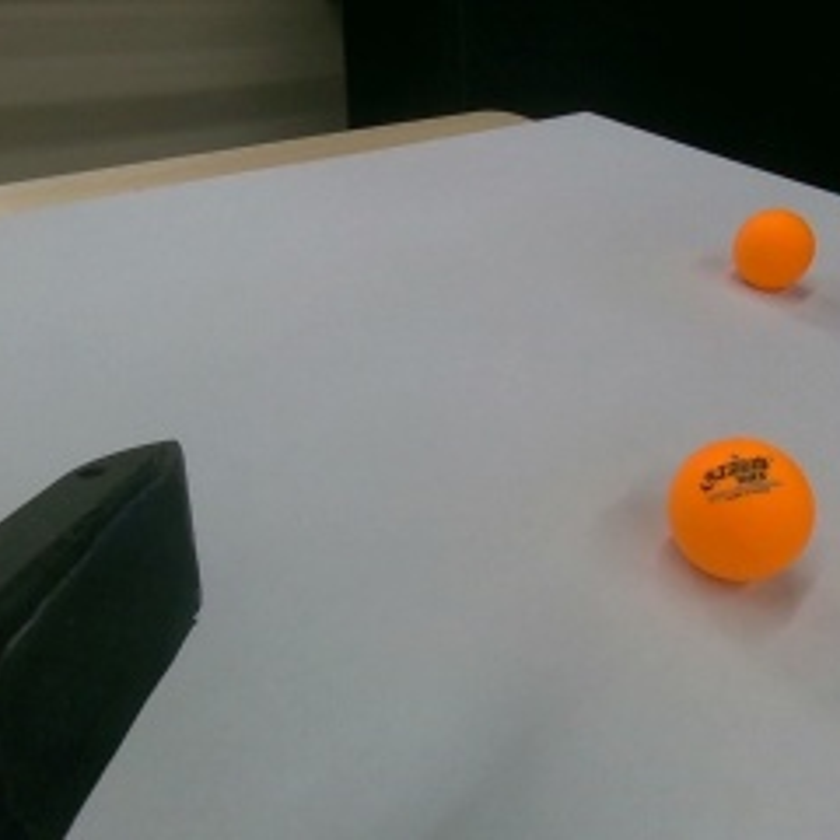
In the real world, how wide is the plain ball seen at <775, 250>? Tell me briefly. The real width of the plain ball seen at <775, 250> is roughly 0.040 meters.
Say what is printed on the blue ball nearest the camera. The ball nearest the camera is orange, not blue, and it has a small black logo with text that's hard to read.
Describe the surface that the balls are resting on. A flat, pale grey-white surface
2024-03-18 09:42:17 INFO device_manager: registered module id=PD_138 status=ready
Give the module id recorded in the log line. The module id is PD_138.
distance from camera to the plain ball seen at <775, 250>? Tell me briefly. The range from the camera to the plain ball seen at <775, 250> is 0.374 meters.
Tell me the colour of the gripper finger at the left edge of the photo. The gripper finger is black.
